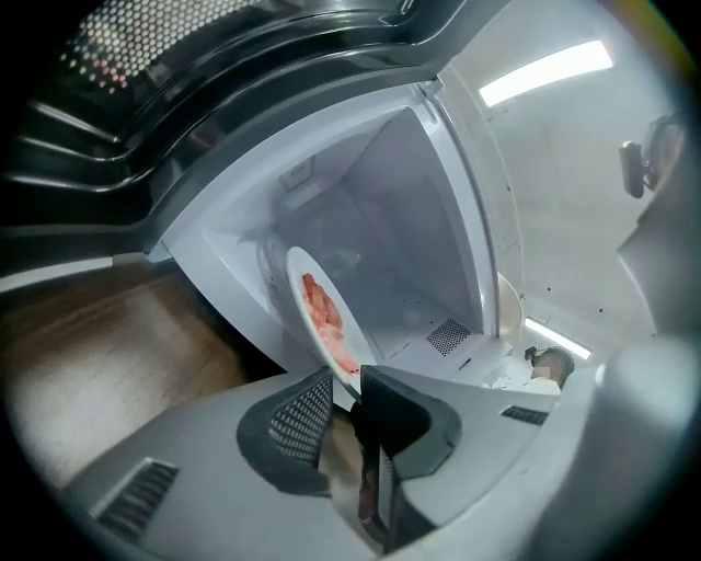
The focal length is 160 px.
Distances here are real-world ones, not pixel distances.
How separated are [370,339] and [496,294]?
0.717 feet

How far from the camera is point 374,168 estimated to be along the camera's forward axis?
0.604 ft

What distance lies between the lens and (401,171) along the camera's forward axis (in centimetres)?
14.8

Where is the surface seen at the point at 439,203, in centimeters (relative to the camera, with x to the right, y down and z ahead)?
(8.3, -7.1, 13.3)

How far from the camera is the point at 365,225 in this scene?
345mm

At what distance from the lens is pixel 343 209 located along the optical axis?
0.332 m

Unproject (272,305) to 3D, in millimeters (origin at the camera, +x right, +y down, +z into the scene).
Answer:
(-60, 19, 121)

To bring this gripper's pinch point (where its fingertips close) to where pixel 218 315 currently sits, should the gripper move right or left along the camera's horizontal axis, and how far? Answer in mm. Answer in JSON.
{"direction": "left", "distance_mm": 119}

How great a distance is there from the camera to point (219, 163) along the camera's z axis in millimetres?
60

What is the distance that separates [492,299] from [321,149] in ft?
0.767

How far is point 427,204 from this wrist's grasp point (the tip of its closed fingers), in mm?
154

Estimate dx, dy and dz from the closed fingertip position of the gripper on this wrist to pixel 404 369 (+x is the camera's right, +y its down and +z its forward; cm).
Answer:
(7.3, 7.8, 10.9)

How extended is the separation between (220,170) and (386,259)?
13.62 inches

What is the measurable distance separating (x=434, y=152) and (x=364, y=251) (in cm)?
27.2

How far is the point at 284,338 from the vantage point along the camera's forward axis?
11.8 cm

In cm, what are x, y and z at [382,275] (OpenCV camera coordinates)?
(8.0, -1.2, 39.3)

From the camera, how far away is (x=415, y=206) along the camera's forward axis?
17.3cm

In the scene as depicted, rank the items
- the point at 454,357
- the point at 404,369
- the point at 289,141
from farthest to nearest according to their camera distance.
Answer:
the point at 404,369 → the point at 454,357 → the point at 289,141

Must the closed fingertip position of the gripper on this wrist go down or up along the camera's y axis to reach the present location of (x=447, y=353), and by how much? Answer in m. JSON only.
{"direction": "down", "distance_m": 0.049}

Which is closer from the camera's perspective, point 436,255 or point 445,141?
point 445,141

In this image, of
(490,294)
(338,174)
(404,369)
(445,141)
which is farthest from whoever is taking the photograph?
(338,174)

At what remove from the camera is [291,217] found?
312mm

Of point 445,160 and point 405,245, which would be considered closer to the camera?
point 445,160

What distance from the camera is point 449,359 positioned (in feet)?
0.631

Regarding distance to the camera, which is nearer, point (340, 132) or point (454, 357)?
point (340, 132)

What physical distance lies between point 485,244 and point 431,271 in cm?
10.6

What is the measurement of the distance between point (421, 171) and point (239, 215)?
15.4cm
